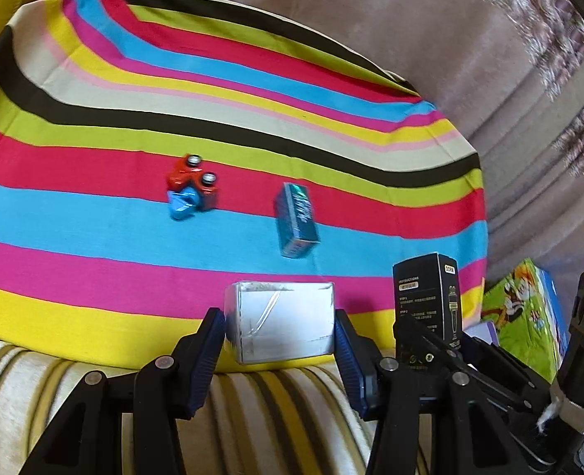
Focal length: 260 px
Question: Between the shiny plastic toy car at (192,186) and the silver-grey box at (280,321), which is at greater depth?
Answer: It would be the shiny plastic toy car.

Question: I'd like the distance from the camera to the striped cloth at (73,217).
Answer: About 16.3 centimetres.

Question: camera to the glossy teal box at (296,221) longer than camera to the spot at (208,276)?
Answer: Yes.

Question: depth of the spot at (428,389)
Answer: Approximately 6.5 centimetres.

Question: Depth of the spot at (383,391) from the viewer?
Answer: The camera is 6.7 centimetres from the spot at (383,391).

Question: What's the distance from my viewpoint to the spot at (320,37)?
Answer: About 44.9 centimetres.

